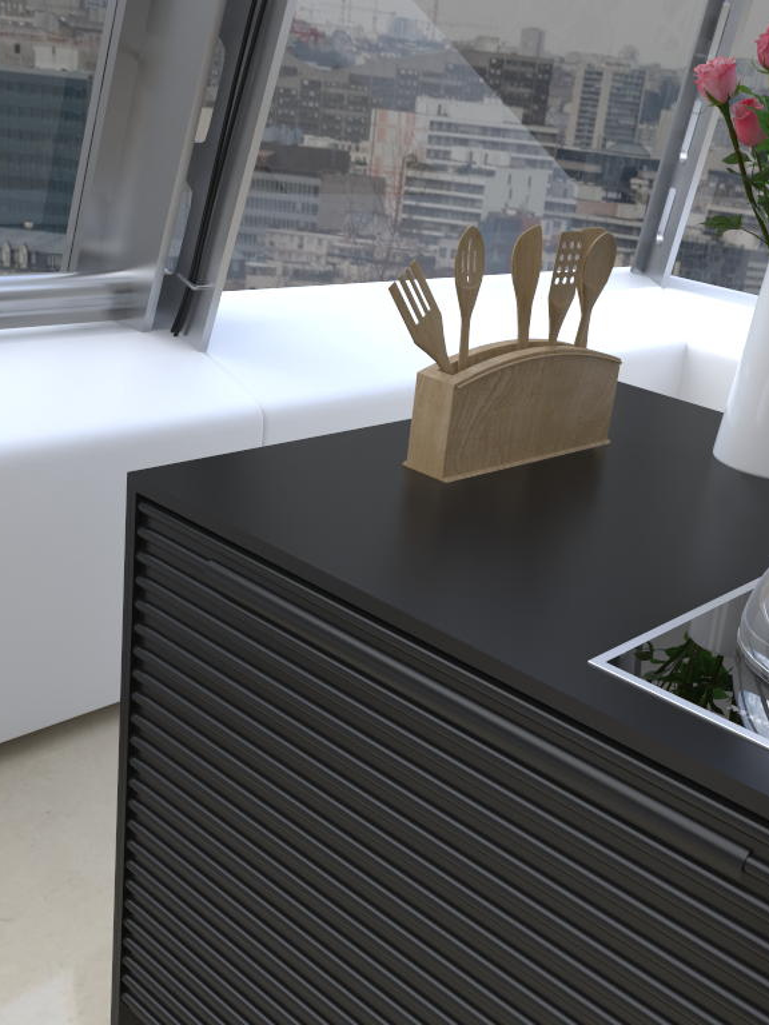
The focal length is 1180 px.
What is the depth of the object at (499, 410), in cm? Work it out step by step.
Edge pixels: (411, 427), (617, 377)
True size ≈ 28.2 cm
Apparent size = sqrt((617 - 411)^2 + (427 - 377)^2) = 212 px
Depth = focal length * true size / apparent size = 1180 * 28.2 / 212 = 157.0 cm
